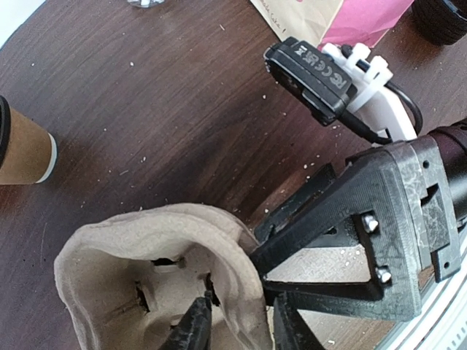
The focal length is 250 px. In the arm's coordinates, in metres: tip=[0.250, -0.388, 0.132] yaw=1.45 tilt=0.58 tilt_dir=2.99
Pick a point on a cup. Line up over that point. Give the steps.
Cup: pixel (28, 147)
Where the gripper would land: (242, 305)
Error right in the picture ~ -0.201 m
Error up in the picture ~ 0.095 m
Picture right, in the arm's axes = (cos(yaw), sin(yaw)) = (cos(1.45), sin(1.45)) = (0.121, 0.993)
Picture up, in the arm's axes = (-sin(yaw), cos(yaw)) = (-0.993, 0.121)
Move = error right * picture right + error up * picture up = -0.201 * (0.121, 0.993) + 0.095 * (-0.993, 0.121) = (-0.119, -0.188) m
Goal = tip + move = (0.250, -0.388) + (-0.119, -0.188) = (0.131, -0.576) m
Distance to move = sqrt((-0.119)**2 + (-0.188)**2) = 0.222 m
Lined up before the move (within 0.02 m)? 0.222 >= 0.02, so no
